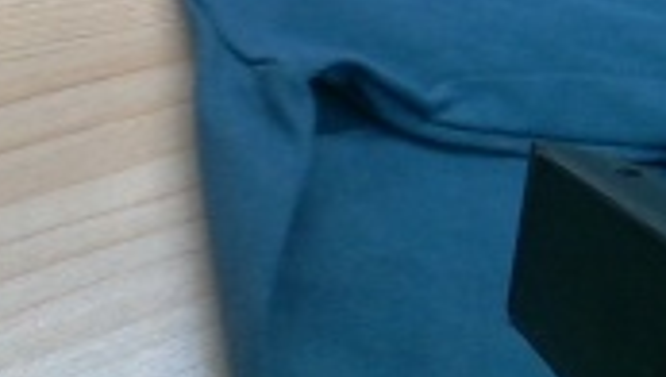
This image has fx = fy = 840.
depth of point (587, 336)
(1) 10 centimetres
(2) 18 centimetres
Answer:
(1) 10 centimetres
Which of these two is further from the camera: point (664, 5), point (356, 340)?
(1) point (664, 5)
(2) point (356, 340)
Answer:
(1) point (664, 5)
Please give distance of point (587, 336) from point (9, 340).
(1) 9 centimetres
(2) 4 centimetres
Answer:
(1) 9 centimetres
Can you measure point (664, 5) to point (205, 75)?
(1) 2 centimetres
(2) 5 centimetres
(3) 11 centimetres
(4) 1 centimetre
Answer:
(3) 11 centimetres
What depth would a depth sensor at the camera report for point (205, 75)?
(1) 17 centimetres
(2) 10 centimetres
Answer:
(1) 17 centimetres
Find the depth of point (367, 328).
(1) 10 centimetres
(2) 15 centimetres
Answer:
(2) 15 centimetres
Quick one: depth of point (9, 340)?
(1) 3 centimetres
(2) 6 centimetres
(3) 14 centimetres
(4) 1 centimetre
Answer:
(3) 14 centimetres
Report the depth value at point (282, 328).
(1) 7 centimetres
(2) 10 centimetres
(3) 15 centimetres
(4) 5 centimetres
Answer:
(3) 15 centimetres
